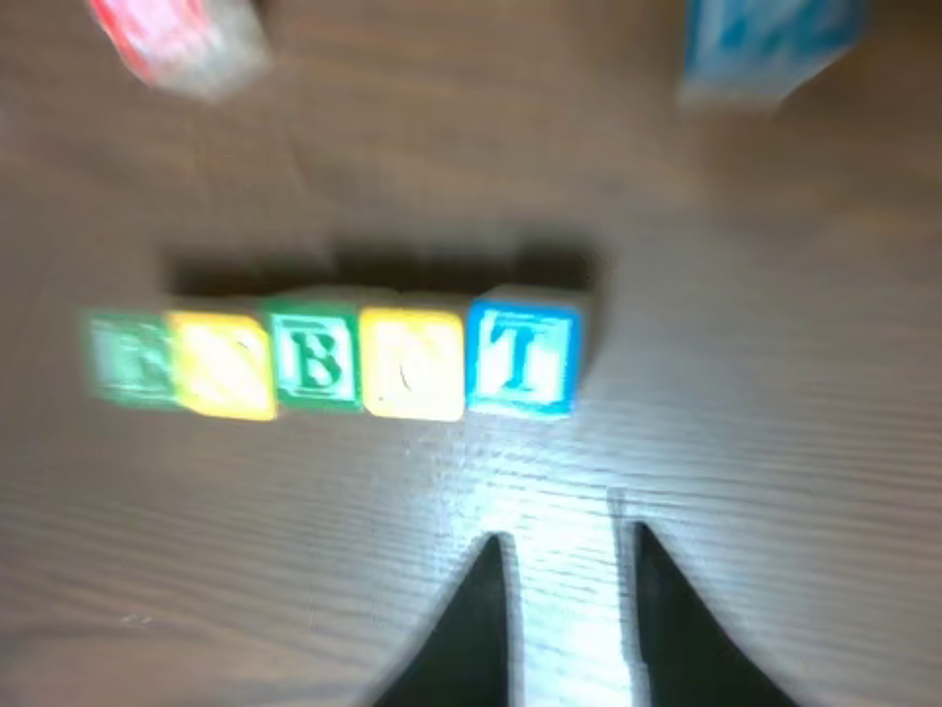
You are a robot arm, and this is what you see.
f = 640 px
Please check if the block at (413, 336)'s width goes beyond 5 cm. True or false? False.
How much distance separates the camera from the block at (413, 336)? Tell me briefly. 19.3 cm from the camera.
